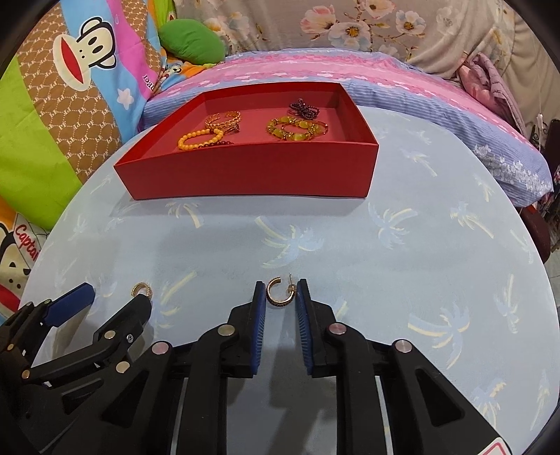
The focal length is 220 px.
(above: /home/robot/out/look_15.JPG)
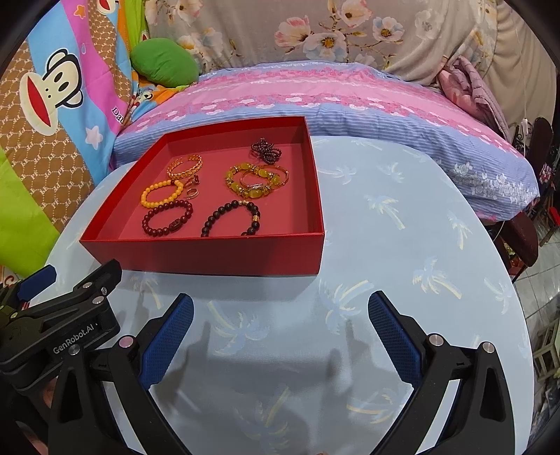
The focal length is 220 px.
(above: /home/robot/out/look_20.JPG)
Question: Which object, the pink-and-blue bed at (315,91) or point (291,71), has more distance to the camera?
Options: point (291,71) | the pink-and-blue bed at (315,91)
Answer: point (291,71)

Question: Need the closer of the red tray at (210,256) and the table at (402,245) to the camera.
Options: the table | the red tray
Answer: the red tray

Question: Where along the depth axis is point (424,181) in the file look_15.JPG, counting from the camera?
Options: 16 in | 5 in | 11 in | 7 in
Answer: 7 in

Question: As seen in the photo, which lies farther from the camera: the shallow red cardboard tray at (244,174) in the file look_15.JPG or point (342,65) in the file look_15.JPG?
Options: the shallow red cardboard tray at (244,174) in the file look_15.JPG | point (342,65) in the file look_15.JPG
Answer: point (342,65) in the file look_15.JPG

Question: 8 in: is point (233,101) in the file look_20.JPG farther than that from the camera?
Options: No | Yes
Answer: Yes

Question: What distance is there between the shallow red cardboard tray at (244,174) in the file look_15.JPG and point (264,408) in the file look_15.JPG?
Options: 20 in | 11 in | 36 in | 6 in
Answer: 6 in

